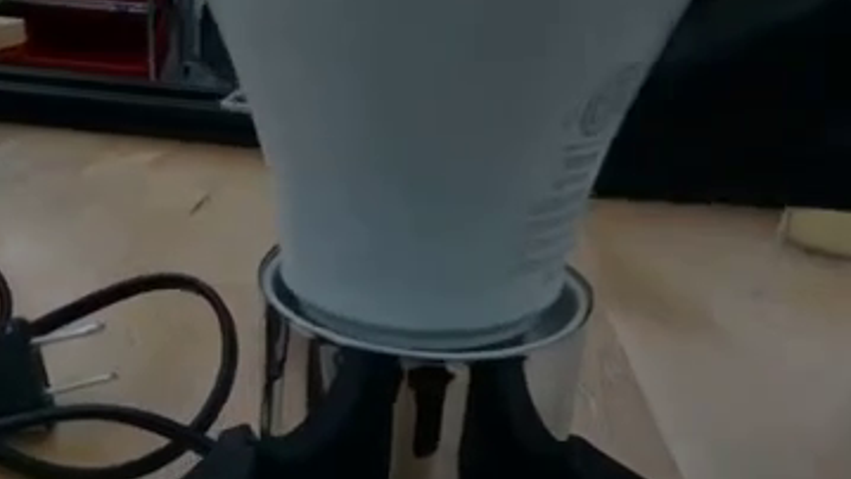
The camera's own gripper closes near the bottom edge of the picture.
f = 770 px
Distance from the fingertips to the white lightbulb near (444, 36): 7 cm.
To line the gripper up with the shiny chrome socket post in its own frame, it must move 2 cm up.
